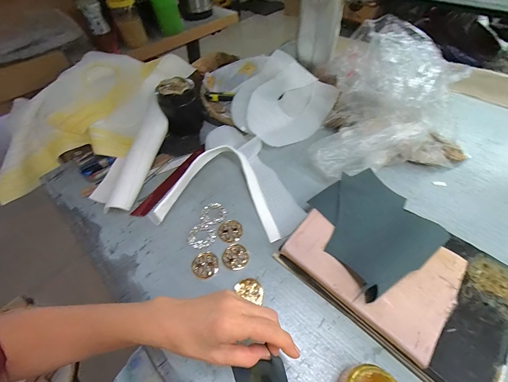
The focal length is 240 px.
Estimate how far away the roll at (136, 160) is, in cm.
53.5
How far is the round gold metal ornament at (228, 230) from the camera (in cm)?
44.7
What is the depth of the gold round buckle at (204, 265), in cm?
40.9
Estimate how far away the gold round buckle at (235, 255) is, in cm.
41.7
